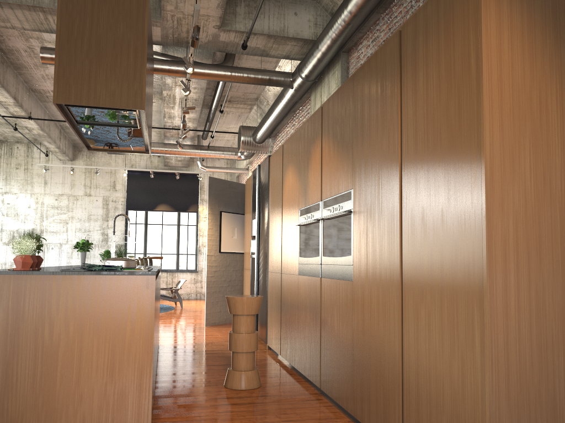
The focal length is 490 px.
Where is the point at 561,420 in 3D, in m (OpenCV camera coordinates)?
(1.41, 0.98, 2.48)

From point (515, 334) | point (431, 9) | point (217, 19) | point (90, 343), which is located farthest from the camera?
point (217, 19)

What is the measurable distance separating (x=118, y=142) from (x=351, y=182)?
2.37 m

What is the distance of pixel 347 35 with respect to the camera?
6138 mm

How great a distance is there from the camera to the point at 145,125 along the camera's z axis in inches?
166

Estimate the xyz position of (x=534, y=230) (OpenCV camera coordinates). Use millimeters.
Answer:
(1294, 17, 2512)

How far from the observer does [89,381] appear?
3510 millimetres

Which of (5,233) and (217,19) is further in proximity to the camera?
(5,233)

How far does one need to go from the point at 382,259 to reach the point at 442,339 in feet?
3.04

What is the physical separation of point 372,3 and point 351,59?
1.52m

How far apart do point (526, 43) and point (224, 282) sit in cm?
866

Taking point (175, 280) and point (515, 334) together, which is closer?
point (515, 334)

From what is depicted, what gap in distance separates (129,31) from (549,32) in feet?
9.56

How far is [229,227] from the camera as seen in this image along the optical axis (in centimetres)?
1070

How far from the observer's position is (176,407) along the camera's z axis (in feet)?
14.8

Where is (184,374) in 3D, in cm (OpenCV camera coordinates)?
(-116, 175, 580)

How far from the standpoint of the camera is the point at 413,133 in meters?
3.20

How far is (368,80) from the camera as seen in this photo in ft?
13.0

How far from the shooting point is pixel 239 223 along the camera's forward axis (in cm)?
1098

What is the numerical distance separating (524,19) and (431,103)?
65 cm

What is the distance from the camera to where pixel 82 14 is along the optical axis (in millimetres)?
3728

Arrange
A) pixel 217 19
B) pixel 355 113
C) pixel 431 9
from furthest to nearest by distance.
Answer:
pixel 217 19, pixel 355 113, pixel 431 9

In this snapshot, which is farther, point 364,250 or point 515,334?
point 364,250
